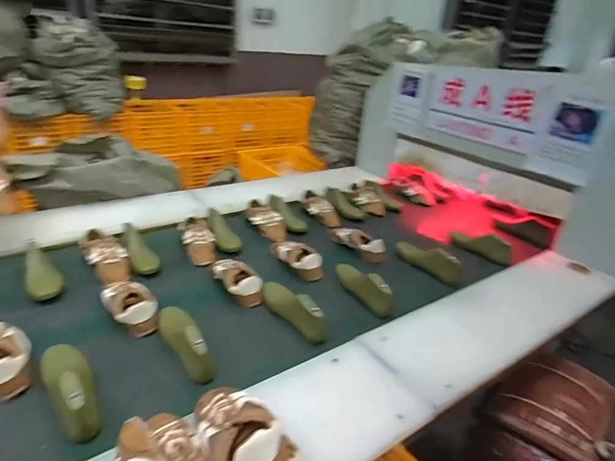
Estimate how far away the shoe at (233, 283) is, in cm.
118.8
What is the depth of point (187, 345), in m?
0.907
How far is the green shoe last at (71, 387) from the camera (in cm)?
80.3
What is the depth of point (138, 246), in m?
1.256
